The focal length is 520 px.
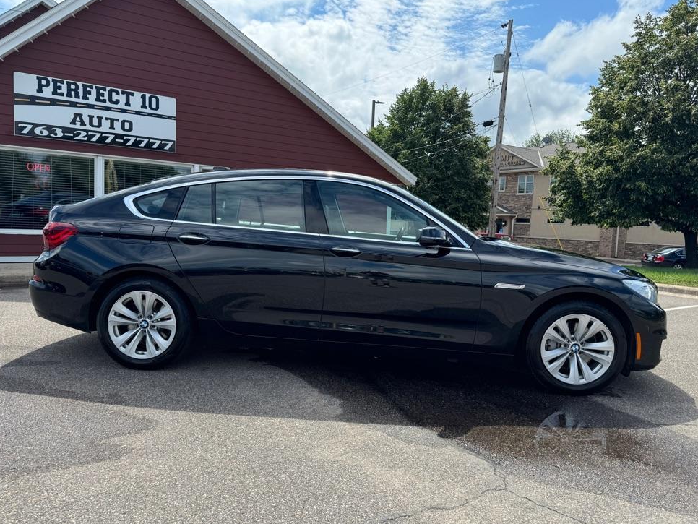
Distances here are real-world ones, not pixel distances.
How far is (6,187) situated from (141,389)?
28.4ft

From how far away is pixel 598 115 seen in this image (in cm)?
2267

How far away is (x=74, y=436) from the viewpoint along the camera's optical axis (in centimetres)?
304

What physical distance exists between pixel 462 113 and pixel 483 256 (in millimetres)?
35106

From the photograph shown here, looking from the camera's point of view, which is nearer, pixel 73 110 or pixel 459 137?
pixel 73 110

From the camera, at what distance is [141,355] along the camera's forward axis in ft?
13.9

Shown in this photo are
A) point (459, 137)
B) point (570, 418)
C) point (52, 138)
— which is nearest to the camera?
point (570, 418)

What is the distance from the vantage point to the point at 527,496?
2.58m

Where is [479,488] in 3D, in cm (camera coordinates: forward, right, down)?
(264, 67, 116)

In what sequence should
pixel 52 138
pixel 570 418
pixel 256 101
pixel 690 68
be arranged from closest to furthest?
pixel 570 418 < pixel 52 138 < pixel 256 101 < pixel 690 68

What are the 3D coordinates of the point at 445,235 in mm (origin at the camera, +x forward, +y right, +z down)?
(3996, 747, -201)

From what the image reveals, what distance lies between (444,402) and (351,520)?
1665 millimetres

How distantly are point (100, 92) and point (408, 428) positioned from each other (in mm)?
10416

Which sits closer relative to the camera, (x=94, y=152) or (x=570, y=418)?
(x=570, y=418)

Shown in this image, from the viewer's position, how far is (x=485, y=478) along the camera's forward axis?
274 cm

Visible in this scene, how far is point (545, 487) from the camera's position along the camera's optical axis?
2671mm

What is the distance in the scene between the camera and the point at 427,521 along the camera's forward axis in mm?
2324

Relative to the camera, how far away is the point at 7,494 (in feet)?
7.91

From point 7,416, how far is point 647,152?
21434 millimetres

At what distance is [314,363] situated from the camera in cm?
465

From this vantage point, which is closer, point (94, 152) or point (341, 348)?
point (341, 348)

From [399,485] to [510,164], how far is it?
42.8m

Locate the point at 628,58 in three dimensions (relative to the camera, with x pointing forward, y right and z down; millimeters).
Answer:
(21779, 11831, -8608)
